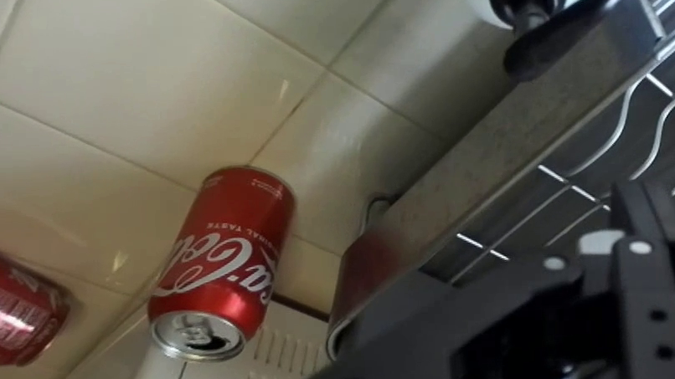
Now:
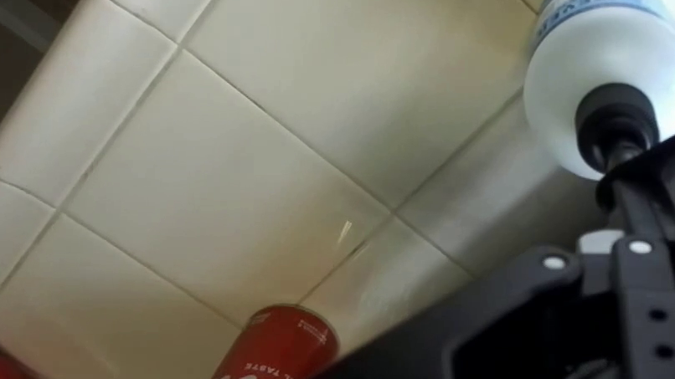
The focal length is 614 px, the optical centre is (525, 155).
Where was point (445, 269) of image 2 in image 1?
[389, 119]
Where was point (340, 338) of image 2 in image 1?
[295, 192]
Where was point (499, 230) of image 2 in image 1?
[435, 78]
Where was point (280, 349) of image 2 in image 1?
[239, 207]
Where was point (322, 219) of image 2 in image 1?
[256, 81]
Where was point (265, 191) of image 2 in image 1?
[191, 57]
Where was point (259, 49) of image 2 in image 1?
out of view
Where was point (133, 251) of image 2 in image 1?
[68, 128]
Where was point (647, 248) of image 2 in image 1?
on the gripper
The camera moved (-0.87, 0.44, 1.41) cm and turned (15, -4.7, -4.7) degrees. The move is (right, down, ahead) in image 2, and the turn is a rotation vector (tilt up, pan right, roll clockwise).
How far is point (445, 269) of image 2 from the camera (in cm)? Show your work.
In image 1: (389, 119)
Lens distortion: small
Corrected for the turn = (389, 119) rotated by (-15, 4.7, 4.7) degrees = (436, 272)
Parallax in x = 436 - 445 = -9 px, too small to triangulate
Depth ≈ 40.6 cm
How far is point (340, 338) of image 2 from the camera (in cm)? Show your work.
In image 1: (295, 192)
Lens distortion: small
Corrected for the turn = (295, 192) rotated by (-15, 4.7, 4.7) degrees = (333, 338)
Parallax in x = 333 - 340 = -7 px, too small to triangulate
Depth ≈ 43.5 cm
